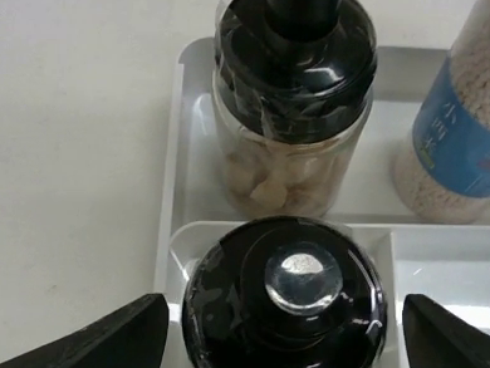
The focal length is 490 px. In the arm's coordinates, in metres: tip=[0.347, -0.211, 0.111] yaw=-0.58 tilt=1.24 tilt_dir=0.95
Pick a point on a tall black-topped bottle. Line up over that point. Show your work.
Tall black-topped bottle: at (295, 38)
Spot straight below the gripper: (282, 306)
Offset right in the image ≈ 0.001 m
Offset up in the image ≈ 0.080 m
Image right, in the arm's axes = (cos(yaw), sin(yaw)) = (cos(-0.58), sin(-0.58)) = (0.836, -0.548)
Image up, in the arm's axes = (-sin(yaw), cos(yaw)) = (0.548, 0.836)
Move = offset right × image right + offset up × image up = 0.001 × (0.836, -0.548) + 0.080 × (0.548, 0.836) = (0.045, 0.066) m
New position = tip + move = (0.347, -0.211) + (0.045, 0.066) = (0.392, -0.145) m
Distance to move = √(0.045² + 0.066²) = 0.080 m
Lined up to begin with (within 0.02 m)? 0.080 ≥ 0.02, so no
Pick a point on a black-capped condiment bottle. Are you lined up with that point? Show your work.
Black-capped condiment bottle: at (284, 304)
Spot straight below the gripper: (282, 306)
Offset right in the image ≈ -0.003 m
Offset up in the image ≈ -0.012 m
Image right, in the arm's axes = (cos(yaw), sin(yaw)) = (cos(-0.58), sin(-0.58)) = (0.836, -0.548)
Image up, in the arm's axes = (-sin(yaw), cos(yaw)) = (0.548, 0.836)
Move = offset right × image right + offset up × image up = -0.003 × (0.836, -0.548) + (-0.012) × (0.548, 0.836) = (-0.009, -0.008) m
New position = tip + move = (0.347, -0.211) + (-0.009, -0.008) = (0.338, -0.219) m
Distance to move = √((-0.009)² + (-0.008)²) = 0.012 m
Lined up (within 0.02 m)? 0.012 < 0.02, so yes
